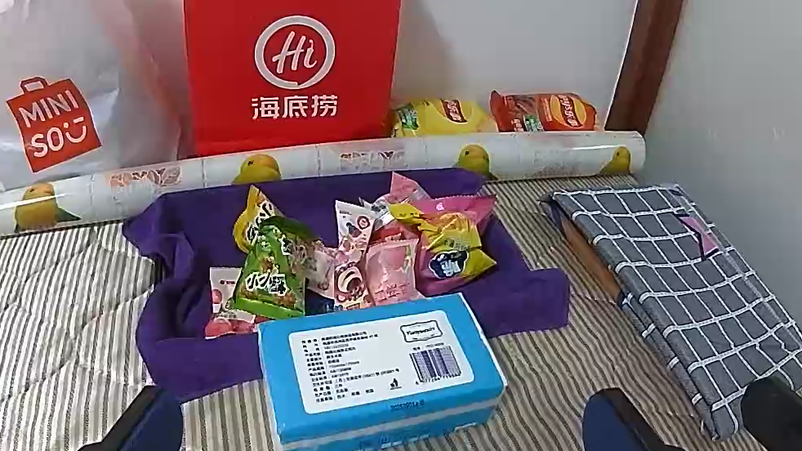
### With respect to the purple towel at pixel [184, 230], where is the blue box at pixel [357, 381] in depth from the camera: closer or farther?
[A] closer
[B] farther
A

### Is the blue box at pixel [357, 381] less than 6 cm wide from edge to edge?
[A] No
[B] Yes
A

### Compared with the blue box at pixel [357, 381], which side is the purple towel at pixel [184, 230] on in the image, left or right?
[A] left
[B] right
A

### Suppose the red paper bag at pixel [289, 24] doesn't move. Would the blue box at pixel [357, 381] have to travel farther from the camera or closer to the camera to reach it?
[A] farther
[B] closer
A

